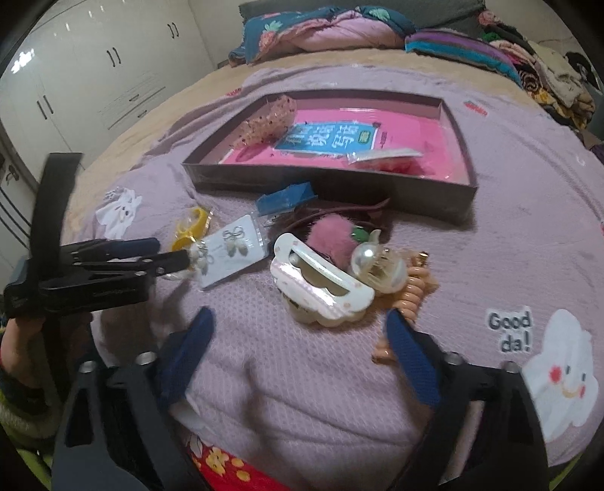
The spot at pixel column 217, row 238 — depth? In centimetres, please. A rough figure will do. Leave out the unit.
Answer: 19
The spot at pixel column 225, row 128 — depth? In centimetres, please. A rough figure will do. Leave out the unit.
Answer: 30
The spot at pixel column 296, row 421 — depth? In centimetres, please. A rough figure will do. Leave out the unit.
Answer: 12
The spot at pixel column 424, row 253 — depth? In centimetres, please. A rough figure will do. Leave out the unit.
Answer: 14
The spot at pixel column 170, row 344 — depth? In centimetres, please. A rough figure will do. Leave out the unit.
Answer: 8
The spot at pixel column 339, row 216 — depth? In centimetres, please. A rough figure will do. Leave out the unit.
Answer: 16
